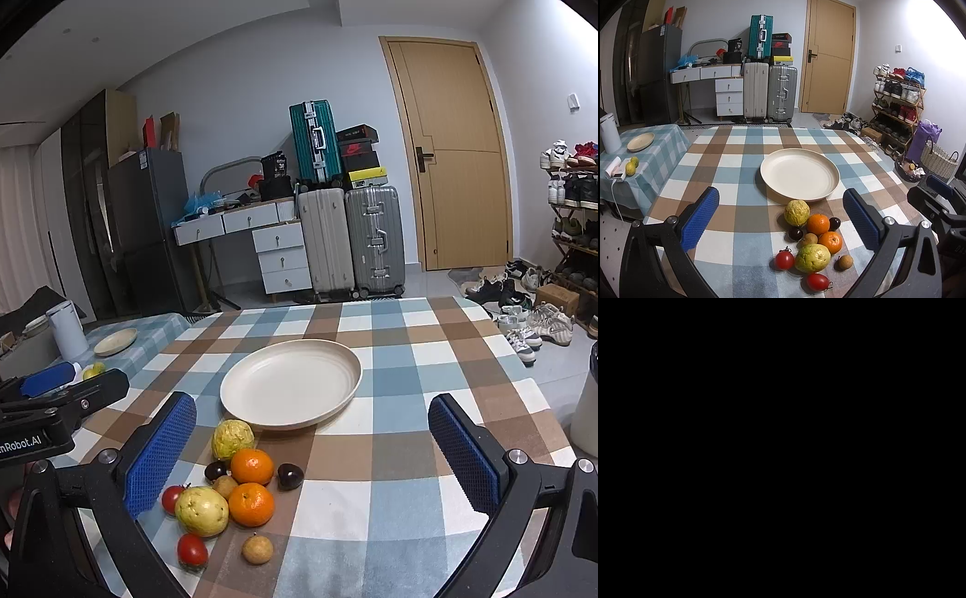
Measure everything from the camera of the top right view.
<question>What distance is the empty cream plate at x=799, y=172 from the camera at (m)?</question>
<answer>The depth is 0.469 meters.</answer>
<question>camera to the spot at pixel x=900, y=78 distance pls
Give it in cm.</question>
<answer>The camera is 131.7 centimeters from the spot at pixel x=900, y=78.</answer>
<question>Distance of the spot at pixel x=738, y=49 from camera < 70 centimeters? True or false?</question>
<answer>False.</answer>
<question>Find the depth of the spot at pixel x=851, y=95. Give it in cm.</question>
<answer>289.9 centimeters from the camera.</answer>
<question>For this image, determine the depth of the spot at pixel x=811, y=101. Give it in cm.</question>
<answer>Depth: 279.8 centimeters.</answer>
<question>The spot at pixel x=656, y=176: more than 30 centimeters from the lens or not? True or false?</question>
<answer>True.</answer>
